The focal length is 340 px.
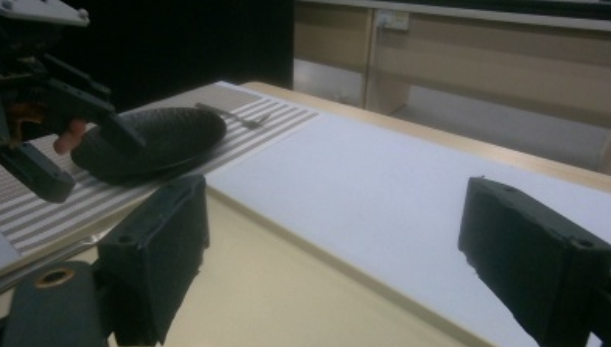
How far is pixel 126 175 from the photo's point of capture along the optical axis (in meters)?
0.402

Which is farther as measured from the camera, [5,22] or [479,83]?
[479,83]

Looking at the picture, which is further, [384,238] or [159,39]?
[159,39]

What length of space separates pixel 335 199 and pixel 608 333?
334 millimetres

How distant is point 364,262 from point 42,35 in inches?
12.35

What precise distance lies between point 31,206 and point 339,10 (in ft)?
5.410

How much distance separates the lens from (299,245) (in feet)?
1.062

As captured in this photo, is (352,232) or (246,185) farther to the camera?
(246,185)

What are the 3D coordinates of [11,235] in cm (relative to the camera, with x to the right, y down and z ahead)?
(-30.1, 6.4, 34.2)

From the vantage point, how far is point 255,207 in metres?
0.385

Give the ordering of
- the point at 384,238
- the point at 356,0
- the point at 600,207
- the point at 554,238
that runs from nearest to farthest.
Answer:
the point at 554,238 → the point at 384,238 → the point at 600,207 → the point at 356,0

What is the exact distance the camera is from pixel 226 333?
250 mm

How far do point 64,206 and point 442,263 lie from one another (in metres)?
0.412

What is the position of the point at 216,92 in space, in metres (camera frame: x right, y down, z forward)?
(-0.187, -0.171, 0.710)

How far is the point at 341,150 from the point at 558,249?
1.416 feet

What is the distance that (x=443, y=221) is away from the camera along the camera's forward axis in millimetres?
367

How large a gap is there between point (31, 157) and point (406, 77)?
167.5 cm

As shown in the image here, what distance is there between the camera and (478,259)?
0.097 metres

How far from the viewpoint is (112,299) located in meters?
0.062

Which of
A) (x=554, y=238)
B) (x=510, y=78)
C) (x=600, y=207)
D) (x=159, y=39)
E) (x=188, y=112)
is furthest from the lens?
(x=510, y=78)

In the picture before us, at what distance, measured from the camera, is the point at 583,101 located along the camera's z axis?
53.17 inches

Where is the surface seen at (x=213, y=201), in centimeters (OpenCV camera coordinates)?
(-10.5, 3.2, 38.7)

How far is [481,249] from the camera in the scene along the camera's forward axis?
0.314 feet
